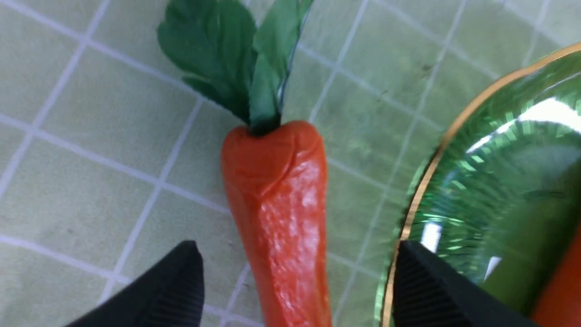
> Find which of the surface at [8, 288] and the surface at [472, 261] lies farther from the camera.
The surface at [472, 261].
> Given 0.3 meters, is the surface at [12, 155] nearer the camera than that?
Yes.
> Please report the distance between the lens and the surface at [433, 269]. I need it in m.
0.095 meters.
